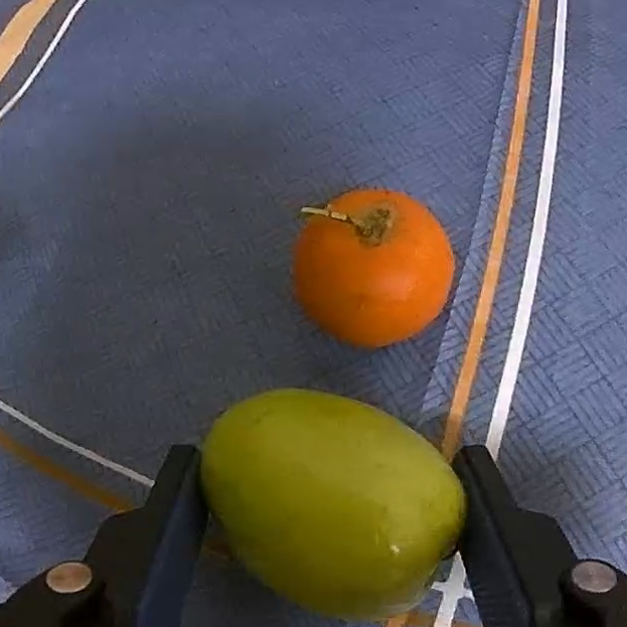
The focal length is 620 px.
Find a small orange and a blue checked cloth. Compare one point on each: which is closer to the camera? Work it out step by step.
Small orange: pixel (372, 266), depth ≈ 12.7 cm
Blue checked cloth: pixel (124, 135), depth ≈ 19.5 cm
Compare the depths: 12.7 < 19.5
Answer: small orange
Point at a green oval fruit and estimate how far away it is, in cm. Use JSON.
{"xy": [331, 500], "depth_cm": 9.4}
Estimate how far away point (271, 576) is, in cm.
10.0
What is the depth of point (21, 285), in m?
0.17
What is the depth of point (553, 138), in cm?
16.1
